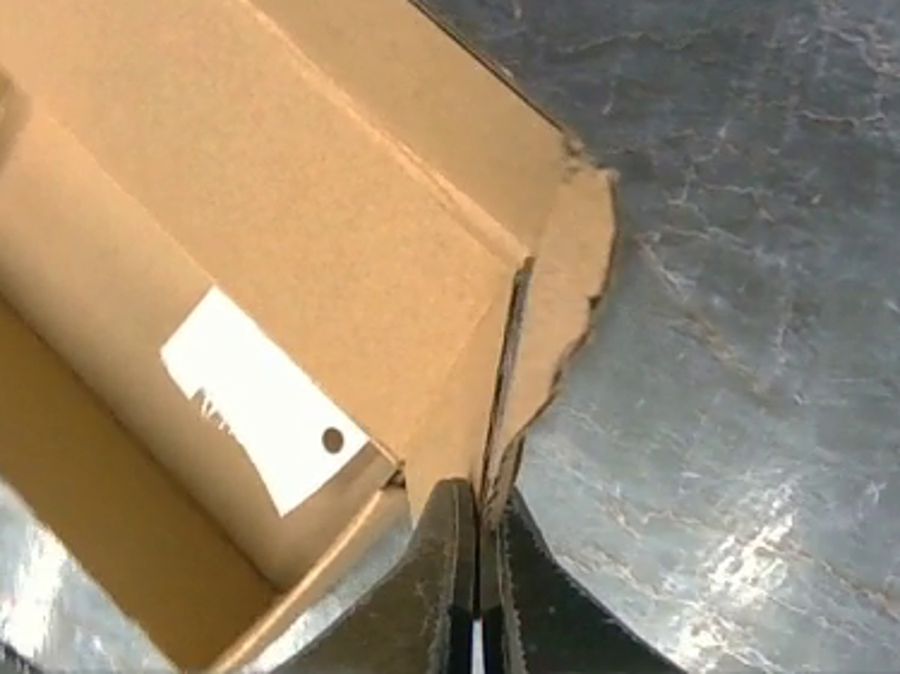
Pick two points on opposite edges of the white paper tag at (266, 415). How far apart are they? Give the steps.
Actual size ≈ 6.4 cm
Edges: (180, 326), (327, 478)
Apparent size = √((327 - 180)² + (478 - 326)²) = 211 px
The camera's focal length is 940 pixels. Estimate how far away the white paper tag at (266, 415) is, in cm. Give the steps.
Depth = focal length × actual size / apparent size = 940 × 6.4 / 211 = 28.5 cm
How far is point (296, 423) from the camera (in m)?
0.27
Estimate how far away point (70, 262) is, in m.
0.29
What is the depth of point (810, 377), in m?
0.22
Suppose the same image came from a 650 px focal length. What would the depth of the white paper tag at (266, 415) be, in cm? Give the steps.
Depth = focal length × actual size / apparent size = 650 × 6.4 / 211 = 19.7 cm
